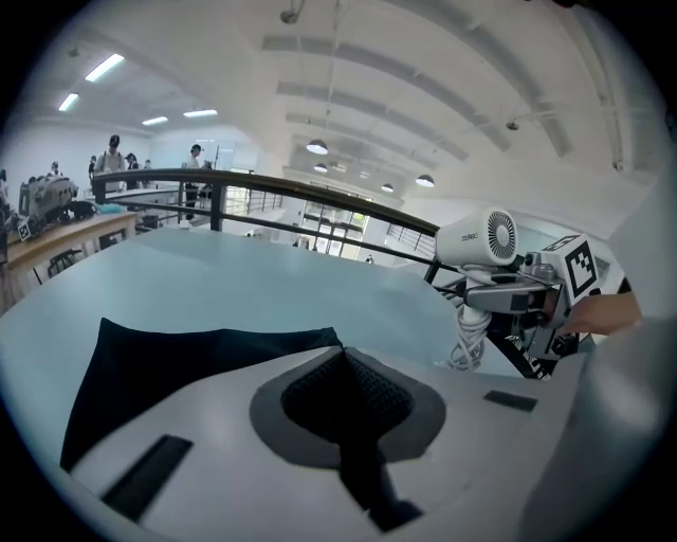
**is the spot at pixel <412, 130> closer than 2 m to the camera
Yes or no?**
no

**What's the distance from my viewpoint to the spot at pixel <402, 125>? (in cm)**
336.7 cm

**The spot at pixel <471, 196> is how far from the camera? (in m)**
3.822 m

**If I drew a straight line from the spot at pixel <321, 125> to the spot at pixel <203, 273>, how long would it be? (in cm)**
617.4 cm

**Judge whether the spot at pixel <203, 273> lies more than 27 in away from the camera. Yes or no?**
no

